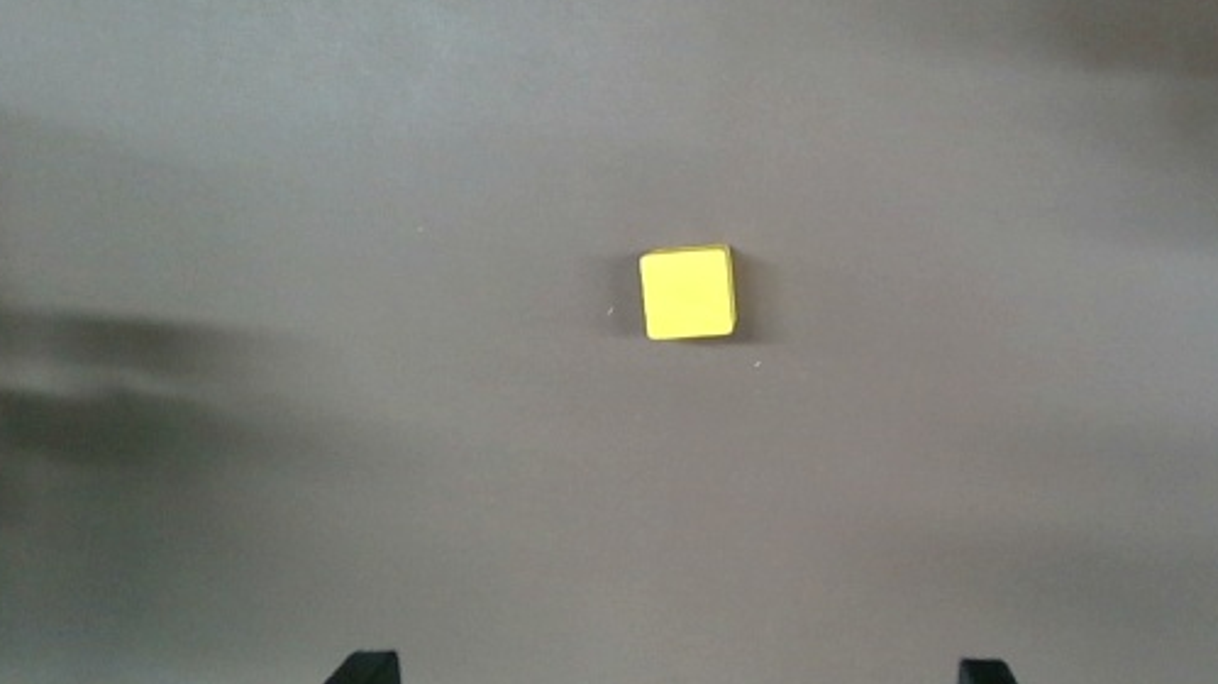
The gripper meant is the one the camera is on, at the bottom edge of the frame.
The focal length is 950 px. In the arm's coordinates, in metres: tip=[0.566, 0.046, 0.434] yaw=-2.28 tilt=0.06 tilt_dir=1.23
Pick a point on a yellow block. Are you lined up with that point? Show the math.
Yellow block: pixel (687, 284)
Going straight down, the gripper lands at: (764, 338)
Offset right in the image ≈ -0.043 m
Offset up in the image ≈ 0.038 m
Image right, in the arm's axes = (cos(yaw), sin(yaw)) = (cos(-2.28), sin(-2.28)) = (-0.651, -0.759)
Image up, in the arm's axes = (-sin(yaw), cos(yaw)) = (0.759, -0.651)
Move = offset right × image right + offset up × image up = -0.043 × (-0.651, -0.759) + 0.038 × (0.759, -0.651) = (0.057, 0.008) m
Target = tip + move = (0.566, 0.046) + (0.057, 0.008) = (0.623, 0.054) m
Distance to move = √(0.057² + 0.008²) = 0.058 m
Lined up (within 0.02 m)? 0.058 ≥ 0.02, so no
